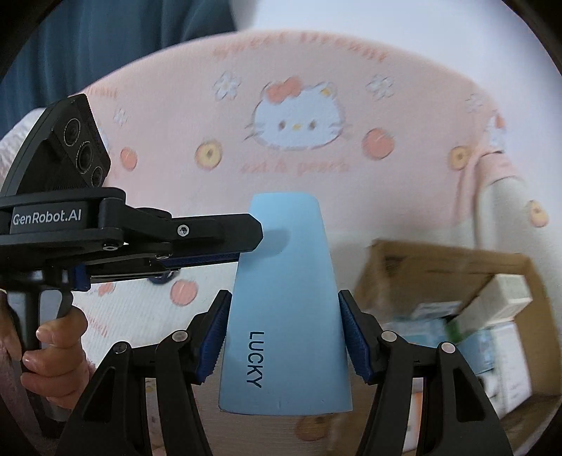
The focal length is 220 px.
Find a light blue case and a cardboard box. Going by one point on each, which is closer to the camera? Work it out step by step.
Light blue case: at (281, 309), depth ≈ 10.3 cm
Cardboard box: at (439, 267), depth ≈ 18.8 cm
Comparison: 10.3 < 18.8
Answer: light blue case
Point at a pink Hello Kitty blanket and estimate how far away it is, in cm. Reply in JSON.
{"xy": [299, 119], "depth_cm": 37.8}
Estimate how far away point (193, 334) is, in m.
0.079
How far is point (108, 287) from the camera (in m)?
0.355
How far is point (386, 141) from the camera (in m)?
0.364
